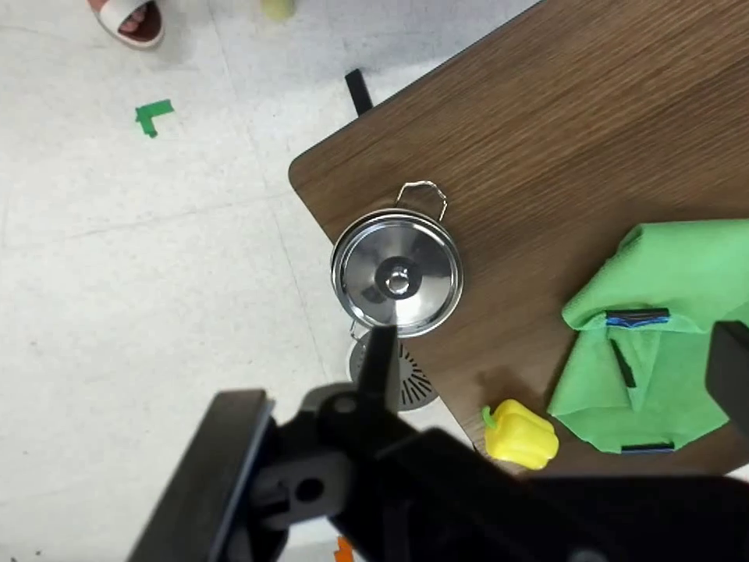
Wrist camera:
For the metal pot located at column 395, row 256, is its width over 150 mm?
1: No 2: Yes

1

